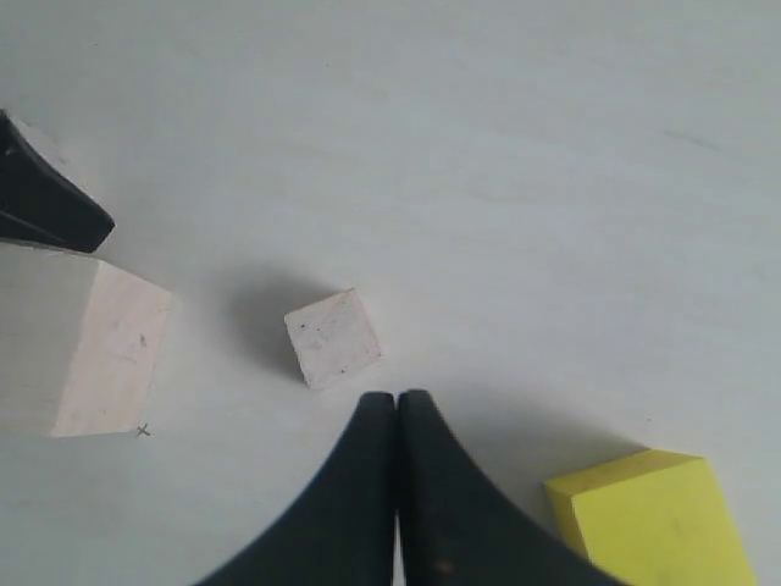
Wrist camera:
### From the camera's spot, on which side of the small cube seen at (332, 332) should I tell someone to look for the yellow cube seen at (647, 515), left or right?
Right

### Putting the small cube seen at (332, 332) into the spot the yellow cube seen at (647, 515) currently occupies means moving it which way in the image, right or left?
Right

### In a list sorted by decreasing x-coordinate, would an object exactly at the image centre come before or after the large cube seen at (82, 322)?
Before

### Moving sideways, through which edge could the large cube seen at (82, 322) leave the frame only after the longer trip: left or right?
Right

